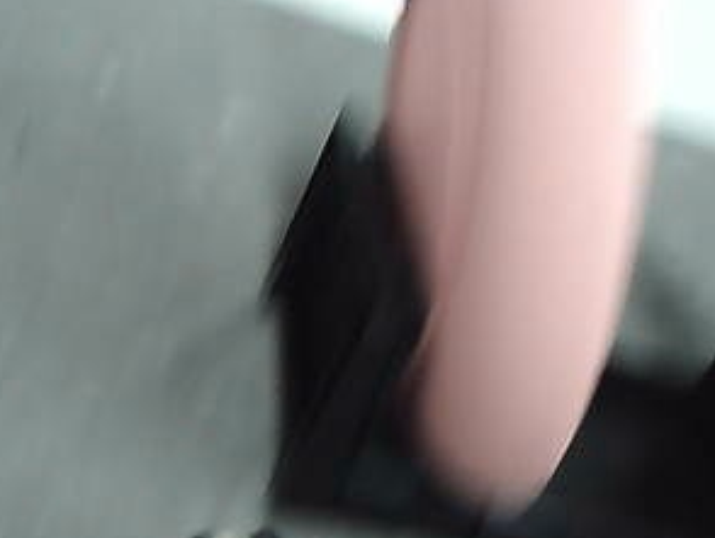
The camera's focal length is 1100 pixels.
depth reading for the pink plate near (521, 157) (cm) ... 26.2
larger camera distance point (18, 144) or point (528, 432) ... point (18, 144)
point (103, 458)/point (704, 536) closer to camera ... point (103, 458)
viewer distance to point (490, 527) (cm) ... 35.3
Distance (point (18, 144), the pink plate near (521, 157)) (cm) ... 26.5
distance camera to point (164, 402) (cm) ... 35.6
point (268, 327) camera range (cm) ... 41.7
